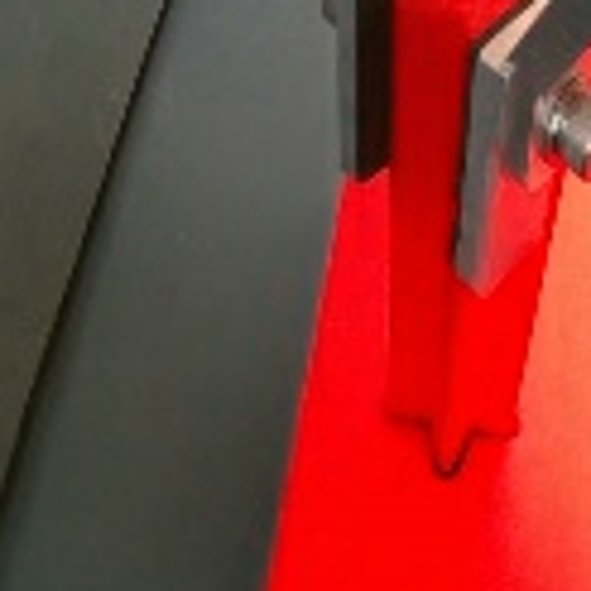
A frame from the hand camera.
What's the range from the camera to point column 170, row 473? Report lengths in centimeters. Just the number.
Answer:
26.7
How far does point column 194, row 170 lie from the point of view of this shot? Report lengths in centimeters. Just the number.
Answer:
33.8
How far back from the lens is point column 319, row 84? Report lengths in centimeters. Just the number.
Answer:
35.9
Tell me how far into the scene point column 228, row 348 sits, measured from the camera. Report lengths in centimeters. Just the number.
Answer:
29.0
If I drew a straight line from point column 194, row 170 to point column 64, row 497, how long would it be? Report lengths in centimeters. Just the number.
Answer:
12.2
I'd like the distance from the camera to point column 64, row 497. Report lengths in centimeters. Just the number.
Answer:
26.7
